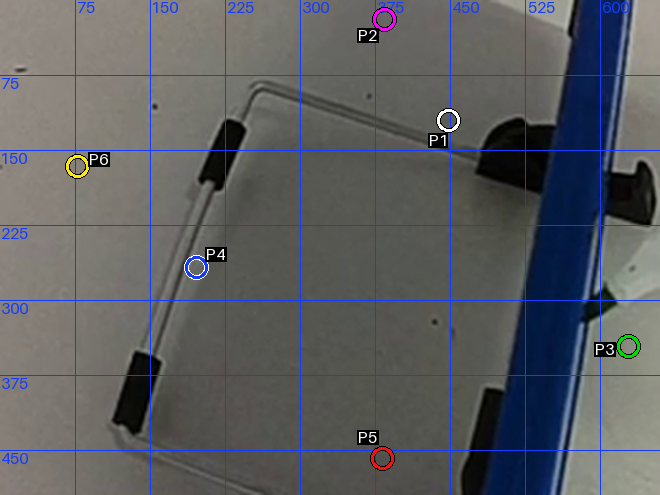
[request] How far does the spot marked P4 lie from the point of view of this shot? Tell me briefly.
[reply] Estimated at 331 mm.
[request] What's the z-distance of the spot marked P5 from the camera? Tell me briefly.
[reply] Depth: 293 mm.
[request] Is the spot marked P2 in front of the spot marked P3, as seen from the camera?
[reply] No
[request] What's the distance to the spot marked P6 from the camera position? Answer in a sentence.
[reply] It's about 354 mm away.
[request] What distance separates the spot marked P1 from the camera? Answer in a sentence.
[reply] I'd say 363 mm.
